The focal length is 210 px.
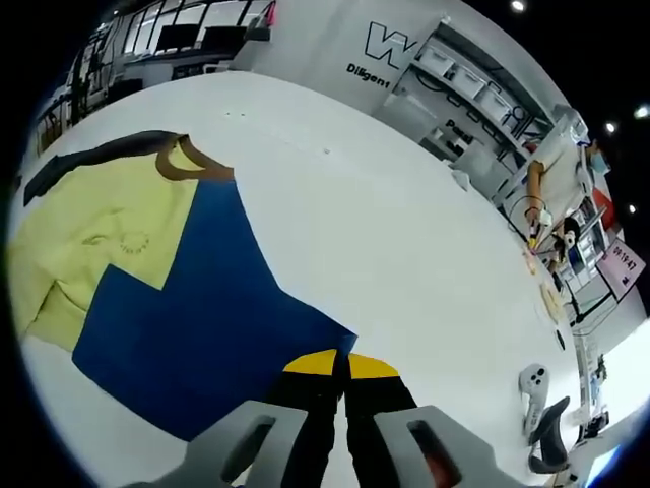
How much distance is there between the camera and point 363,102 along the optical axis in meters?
2.007

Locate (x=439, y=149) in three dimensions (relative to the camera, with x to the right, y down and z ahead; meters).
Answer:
(0.930, -0.962, 1.648)

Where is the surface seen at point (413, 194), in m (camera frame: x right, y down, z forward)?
(0.156, -0.123, 0.411)

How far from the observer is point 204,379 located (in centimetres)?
10.4

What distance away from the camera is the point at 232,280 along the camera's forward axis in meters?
0.157

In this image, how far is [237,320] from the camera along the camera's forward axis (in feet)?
0.456

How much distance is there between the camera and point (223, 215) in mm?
188

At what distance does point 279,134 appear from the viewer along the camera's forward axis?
342 millimetres

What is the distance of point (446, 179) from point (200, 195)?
0.707 metres

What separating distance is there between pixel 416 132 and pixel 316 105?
1.245 meters

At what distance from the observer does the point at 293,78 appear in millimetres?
1870

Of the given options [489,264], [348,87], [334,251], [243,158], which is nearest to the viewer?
[334,251]

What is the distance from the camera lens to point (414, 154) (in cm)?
64.7

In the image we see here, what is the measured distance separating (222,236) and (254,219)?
0.042m

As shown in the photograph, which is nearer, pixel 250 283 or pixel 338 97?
pixel 250 283

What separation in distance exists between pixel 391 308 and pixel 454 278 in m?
0.153

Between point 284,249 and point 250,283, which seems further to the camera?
point 284,249
